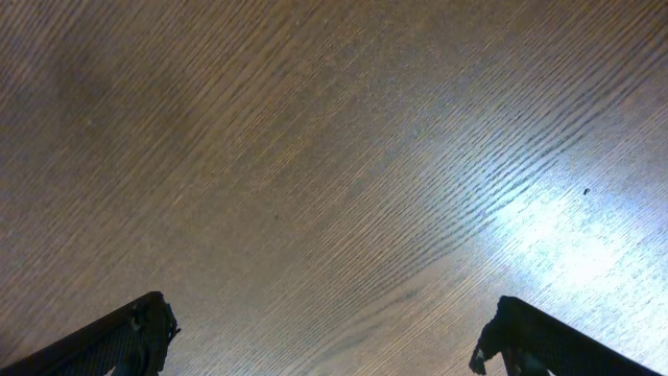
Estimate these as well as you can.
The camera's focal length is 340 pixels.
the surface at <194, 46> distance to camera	19.6 cm
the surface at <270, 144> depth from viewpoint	21.3 cm
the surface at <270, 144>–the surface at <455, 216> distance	13.4 cm
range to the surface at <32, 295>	22.7 cm
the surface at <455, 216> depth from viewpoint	23.4 cm
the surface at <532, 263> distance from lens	24.8 cm
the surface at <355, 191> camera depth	22.5 cm
